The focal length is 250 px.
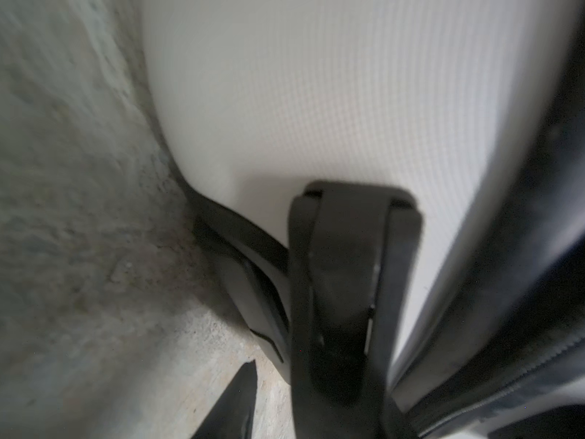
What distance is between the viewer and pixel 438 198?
0.049m

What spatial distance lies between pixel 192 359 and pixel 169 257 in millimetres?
48

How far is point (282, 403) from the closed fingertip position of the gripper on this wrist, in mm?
187

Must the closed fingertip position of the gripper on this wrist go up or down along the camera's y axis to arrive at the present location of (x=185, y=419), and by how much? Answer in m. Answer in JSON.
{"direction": "down", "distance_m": 0.029}

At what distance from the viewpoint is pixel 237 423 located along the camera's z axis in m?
0.065

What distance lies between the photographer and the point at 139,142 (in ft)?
0.252

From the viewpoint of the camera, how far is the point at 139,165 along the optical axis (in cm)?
7.8

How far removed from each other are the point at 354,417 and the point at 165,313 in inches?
2.84

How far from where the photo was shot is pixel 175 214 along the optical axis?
0.302 feet

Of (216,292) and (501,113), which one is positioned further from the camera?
(216,292)

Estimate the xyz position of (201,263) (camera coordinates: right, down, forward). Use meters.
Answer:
(-0.039, 0.018, 0.108)

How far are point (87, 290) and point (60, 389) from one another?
0.93 inches

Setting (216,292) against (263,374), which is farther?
(263,374)

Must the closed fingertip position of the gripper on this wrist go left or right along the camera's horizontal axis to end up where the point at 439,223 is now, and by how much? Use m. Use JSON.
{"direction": "right", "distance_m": 0.028}

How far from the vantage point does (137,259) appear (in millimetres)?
80

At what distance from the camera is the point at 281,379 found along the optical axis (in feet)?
0.748

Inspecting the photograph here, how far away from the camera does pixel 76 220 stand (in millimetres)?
64

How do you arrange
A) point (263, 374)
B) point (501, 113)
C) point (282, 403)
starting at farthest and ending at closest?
1. point (282, 403)
2. point (263, 374)
3. point (501, 113)

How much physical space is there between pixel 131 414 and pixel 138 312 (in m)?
0.034

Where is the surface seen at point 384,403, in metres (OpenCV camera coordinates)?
(0.024, 0.046, 0.062)

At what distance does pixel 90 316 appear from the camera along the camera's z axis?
6.9 centimetres

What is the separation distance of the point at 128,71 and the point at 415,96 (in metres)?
0.075

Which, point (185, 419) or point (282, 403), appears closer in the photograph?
point (185, 419)

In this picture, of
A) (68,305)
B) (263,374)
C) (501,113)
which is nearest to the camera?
(501,113)

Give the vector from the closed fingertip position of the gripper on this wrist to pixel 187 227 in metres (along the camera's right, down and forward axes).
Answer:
(-0.044, -0.052, 0.007)

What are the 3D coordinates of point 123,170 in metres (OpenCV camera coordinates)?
(-0.048, -0.013, 0.073)
